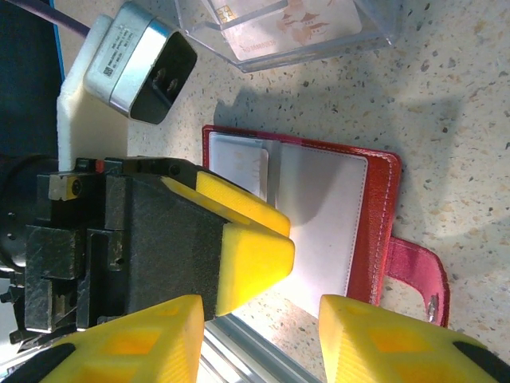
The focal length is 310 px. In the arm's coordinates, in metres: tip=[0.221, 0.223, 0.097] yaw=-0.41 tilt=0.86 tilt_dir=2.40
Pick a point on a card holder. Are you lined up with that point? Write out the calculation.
Card holder: at (381, 254)
Spot straight below the gripper: (389, 242)
Error right in the picture ≈ -0.004 m
Error up in the picture ≈ -0.007 m
Picture right, in the arm's axes = (cos(yaw), sin(yaw)) = (cos(-0.41), sin(-0.41)) = (0.917, -0.399)
Picture up, in the arm's axes = (-sin(yaw), cos(yaw)) = (0.399, 0.917)
Move = error right · picture right + error up · picture up = -0.004 · (0.917, -0.399) + (-0.007) · (0.399, 0.917) = (-0.006, -0.005) m
Goal = tip + move = (0.221, 0.223) + (-0.006, -0.005) = (0.215, 0.218) m
Length of the move = √((-0.006)² + (-0.005)²) = 0.008 m
Lined up (within 0.02 m)? 0.008 < 0.02, so yes
